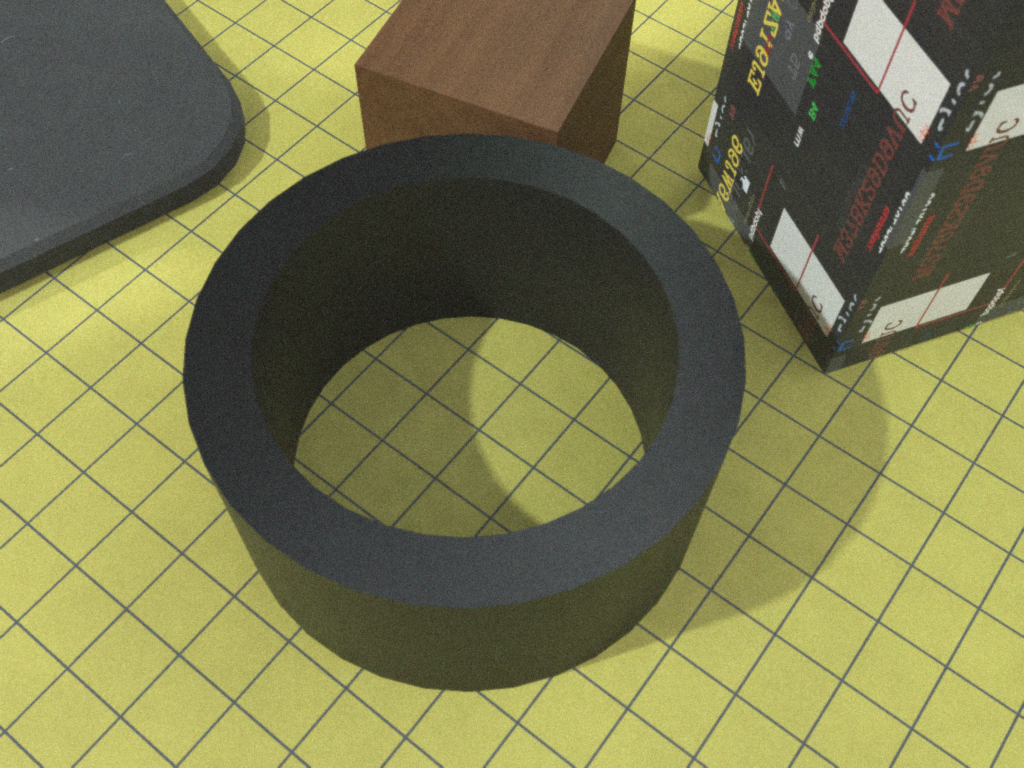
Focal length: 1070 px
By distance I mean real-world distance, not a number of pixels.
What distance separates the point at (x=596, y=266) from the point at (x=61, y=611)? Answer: 12.7 centimeters
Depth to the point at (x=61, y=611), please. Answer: 21.3 centimeters
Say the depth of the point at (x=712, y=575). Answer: 21.9 centimeters
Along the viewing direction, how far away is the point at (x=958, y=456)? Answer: 23.4 centimeters
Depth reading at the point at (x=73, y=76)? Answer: 27.6 centimeters
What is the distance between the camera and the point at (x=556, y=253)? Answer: 22.4 centimeters
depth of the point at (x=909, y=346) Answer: 24.8 centimeters
